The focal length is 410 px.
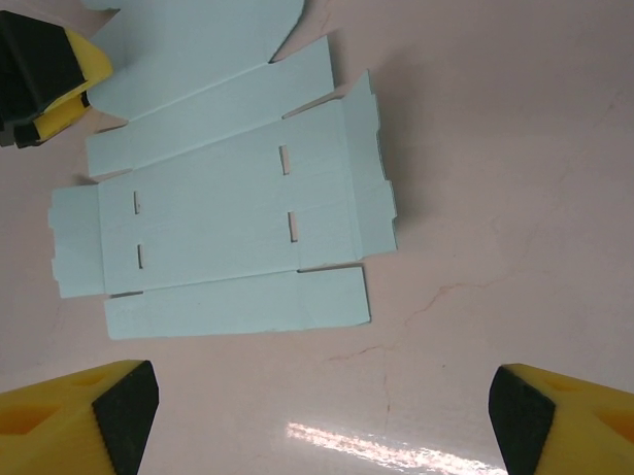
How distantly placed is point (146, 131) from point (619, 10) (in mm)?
314

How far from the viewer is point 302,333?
0.258 metres

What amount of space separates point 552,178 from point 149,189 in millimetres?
281

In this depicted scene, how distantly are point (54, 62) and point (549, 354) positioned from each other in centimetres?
34.7

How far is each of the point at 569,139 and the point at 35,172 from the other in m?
0.455

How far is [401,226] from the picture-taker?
231mm

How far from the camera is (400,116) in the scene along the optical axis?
23.3 cm

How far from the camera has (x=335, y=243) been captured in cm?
25.0

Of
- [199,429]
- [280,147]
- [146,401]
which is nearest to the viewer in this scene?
[146,401]

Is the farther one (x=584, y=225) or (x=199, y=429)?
(x=199, y=429)

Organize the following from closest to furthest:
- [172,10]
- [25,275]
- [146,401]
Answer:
[146,401] < [172,10] < [25,275]

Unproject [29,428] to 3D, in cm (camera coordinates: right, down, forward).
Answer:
(-5.2, 3.4, 7.2)

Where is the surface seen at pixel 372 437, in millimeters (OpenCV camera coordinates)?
(33, 117, 235)

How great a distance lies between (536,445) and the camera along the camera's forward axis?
0.075 metres

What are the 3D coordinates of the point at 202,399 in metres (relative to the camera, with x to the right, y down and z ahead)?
(-0.084, 0.118, 0.295)

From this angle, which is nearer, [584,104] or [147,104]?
[584,104]

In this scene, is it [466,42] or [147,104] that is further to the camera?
[147,104]

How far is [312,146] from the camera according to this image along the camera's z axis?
25.8 cm

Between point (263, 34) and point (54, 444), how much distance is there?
277 millimetres

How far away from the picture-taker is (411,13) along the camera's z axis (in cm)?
23.1

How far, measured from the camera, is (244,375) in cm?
27.8

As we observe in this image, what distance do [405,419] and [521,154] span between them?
0.156m

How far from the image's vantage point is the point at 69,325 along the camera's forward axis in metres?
0.370
